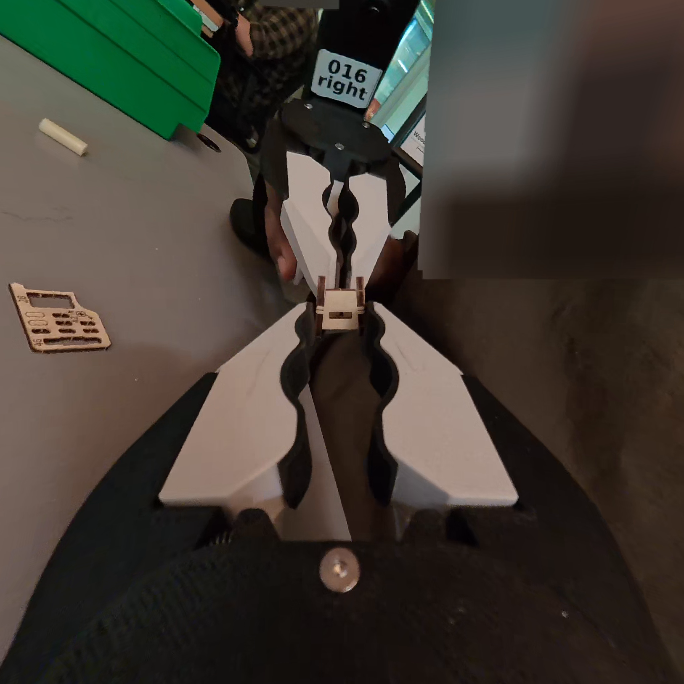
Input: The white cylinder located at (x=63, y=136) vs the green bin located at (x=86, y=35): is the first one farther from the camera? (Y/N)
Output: N
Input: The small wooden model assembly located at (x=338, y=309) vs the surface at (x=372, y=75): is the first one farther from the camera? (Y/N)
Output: N
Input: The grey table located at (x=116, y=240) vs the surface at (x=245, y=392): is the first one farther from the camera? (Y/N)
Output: Y
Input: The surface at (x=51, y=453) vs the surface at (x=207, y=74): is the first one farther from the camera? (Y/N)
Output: N
